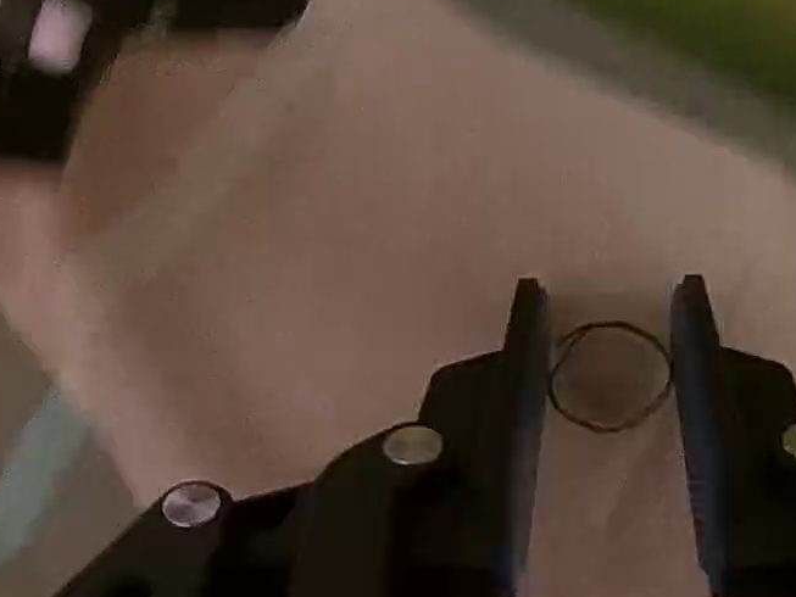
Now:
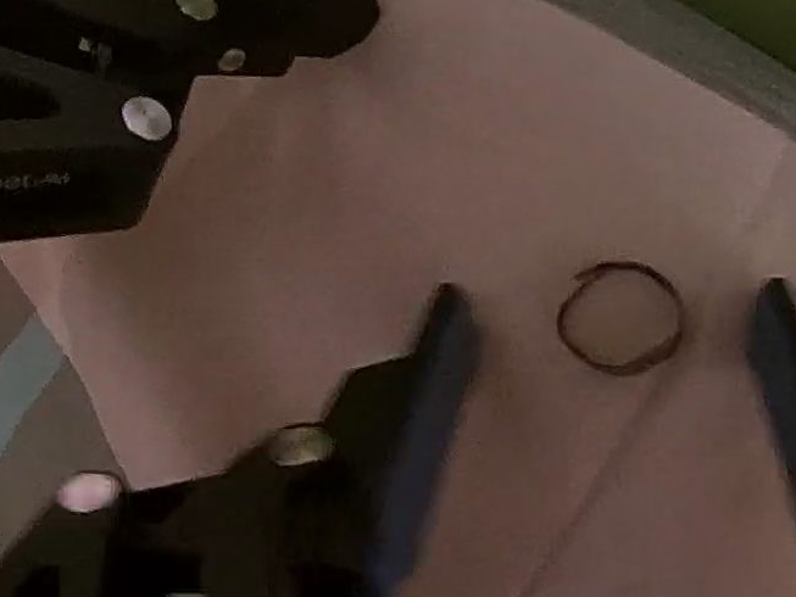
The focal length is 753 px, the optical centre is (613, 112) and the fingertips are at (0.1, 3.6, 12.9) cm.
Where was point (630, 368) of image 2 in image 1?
[625, 422]
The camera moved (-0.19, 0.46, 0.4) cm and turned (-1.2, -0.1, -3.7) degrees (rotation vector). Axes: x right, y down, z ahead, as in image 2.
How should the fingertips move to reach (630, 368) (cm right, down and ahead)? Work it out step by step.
Match in image 1: (625, 422)
Lens distortion: too large to triangulate
Depth ≈ 12.0 cm
Right of the camera ≈ 0.3 cm
Down from the camera ≈ 4.3 cm
From the fingertips = (right, down, depth) - fingertips = (0.3, 4.3, 12.0) - (0.1, 3.6, 12.9) = (0.2, 0.7, -0.9) cm
Between the fingers? yes
